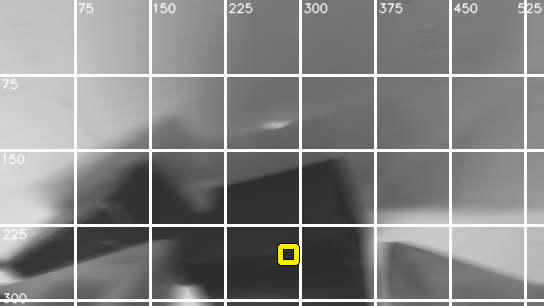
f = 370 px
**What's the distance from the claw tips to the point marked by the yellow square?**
approx. 1.6 cm

